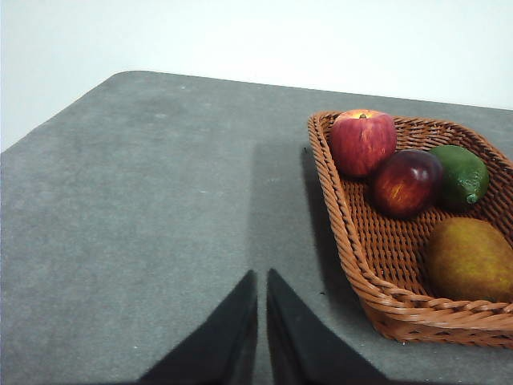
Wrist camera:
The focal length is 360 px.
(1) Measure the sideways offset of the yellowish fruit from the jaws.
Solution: 14.1 cm to the right
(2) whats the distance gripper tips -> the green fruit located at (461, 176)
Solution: about 28.5 cm
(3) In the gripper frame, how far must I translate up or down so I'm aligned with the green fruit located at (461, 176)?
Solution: 3.3 cm down
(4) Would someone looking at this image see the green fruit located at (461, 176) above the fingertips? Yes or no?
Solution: yes
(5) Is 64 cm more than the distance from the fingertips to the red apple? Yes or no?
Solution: yes
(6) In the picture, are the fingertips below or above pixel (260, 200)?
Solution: below
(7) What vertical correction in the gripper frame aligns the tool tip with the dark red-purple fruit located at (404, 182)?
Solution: 3.1 cm down
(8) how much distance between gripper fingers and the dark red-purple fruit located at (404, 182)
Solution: about 23.2 cm
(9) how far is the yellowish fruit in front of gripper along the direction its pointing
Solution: about 11.4 cm
